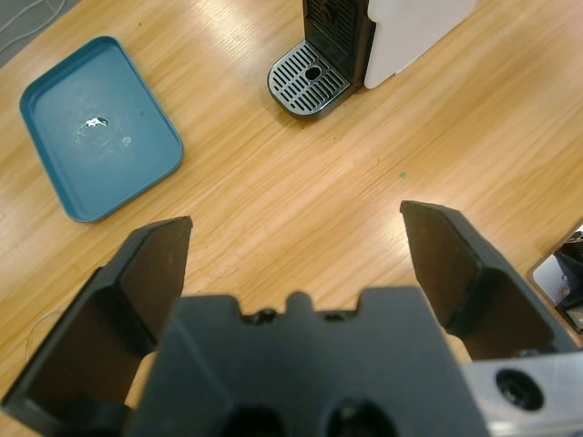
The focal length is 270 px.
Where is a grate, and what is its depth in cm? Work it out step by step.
Pixel: (304, 82)
Opposite edges: (283, 104), (325, 61)
Span in the image = √((325 − 283)² + (104 − 61)²) = 60 px
Physical span ≈ 7.1 cm
Depth = focal length × physical span / span in the image = 270 × 7.1 / 60 = 31.9 cm
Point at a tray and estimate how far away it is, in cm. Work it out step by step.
Pixel: (106, 141)
Opposite edges: (43, 163), (151, 95)
Span in the image = √((151 − 43)² + (163 − 95)²) = 128 px
Physical span ≈ 17.0 cm
Depth = focal length × physical span / span in the image = 270 × 17.0 / 128 = 35.9 cm
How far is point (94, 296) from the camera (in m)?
0.069
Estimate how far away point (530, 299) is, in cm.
6.3
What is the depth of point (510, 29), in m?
0.333
